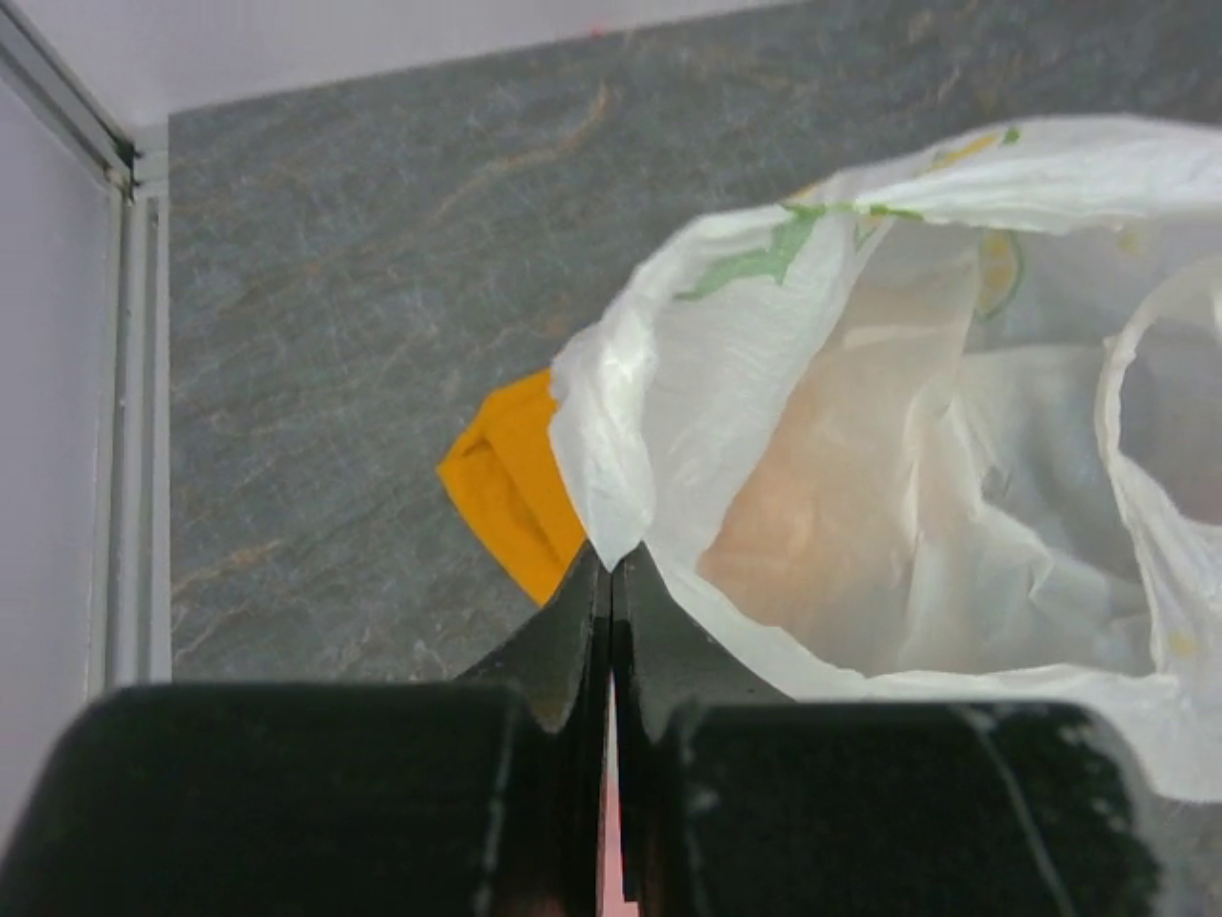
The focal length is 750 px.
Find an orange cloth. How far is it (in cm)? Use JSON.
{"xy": [503, 482], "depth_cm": 45.3}
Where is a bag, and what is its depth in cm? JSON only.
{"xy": [898, 411], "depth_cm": 36.1}
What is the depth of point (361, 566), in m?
0.450
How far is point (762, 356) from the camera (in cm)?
20.7
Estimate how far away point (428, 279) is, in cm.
52.4
